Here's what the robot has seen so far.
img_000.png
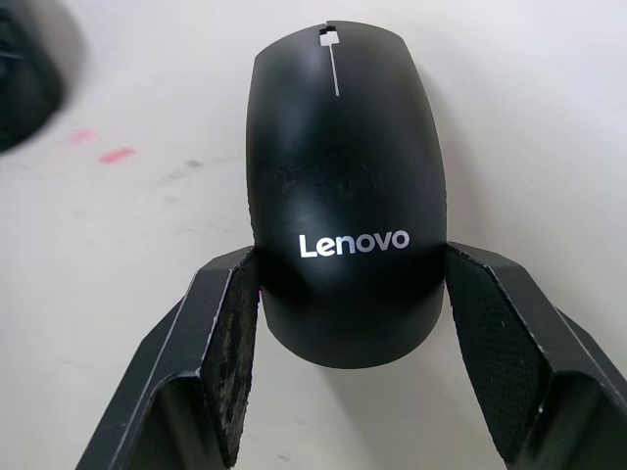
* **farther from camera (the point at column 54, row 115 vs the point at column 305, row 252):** point at column 54, row 115
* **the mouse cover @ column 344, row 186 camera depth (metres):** 0.089
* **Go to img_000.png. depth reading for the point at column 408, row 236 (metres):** 0.089
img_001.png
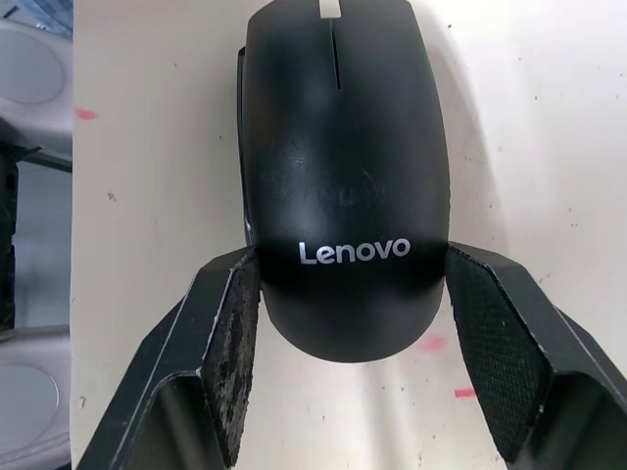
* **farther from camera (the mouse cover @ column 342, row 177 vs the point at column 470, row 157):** point at column 470, row 157
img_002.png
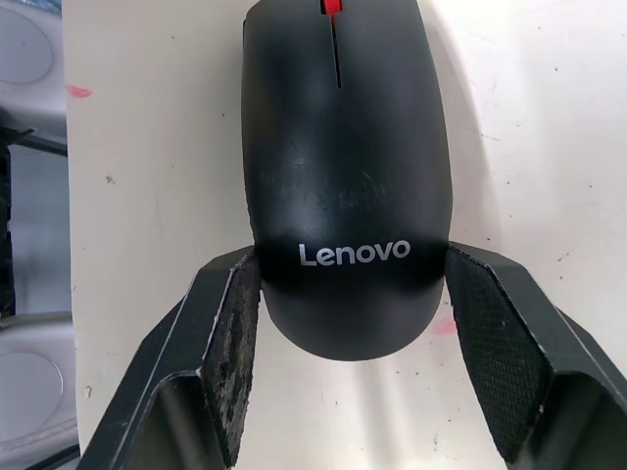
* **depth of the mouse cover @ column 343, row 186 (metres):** 0.087
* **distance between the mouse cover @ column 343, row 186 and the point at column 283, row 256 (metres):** 0.021
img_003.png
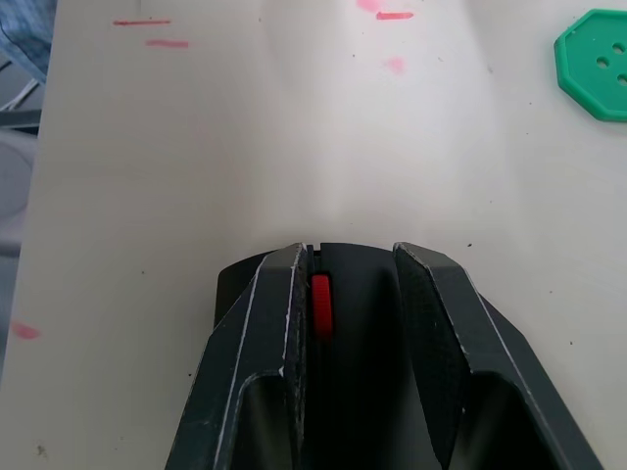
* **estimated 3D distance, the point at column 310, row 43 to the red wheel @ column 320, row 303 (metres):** 0.099
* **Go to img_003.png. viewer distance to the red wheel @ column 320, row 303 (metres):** 0.092
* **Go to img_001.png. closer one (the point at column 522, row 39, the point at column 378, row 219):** point at column 378, row 219
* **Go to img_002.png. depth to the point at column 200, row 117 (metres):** 0.125
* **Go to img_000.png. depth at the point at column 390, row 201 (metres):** 0.089
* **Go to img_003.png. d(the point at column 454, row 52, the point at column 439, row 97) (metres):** 0.020
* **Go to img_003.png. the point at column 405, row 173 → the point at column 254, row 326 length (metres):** 0.082
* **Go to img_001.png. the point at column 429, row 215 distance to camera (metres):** 0.092
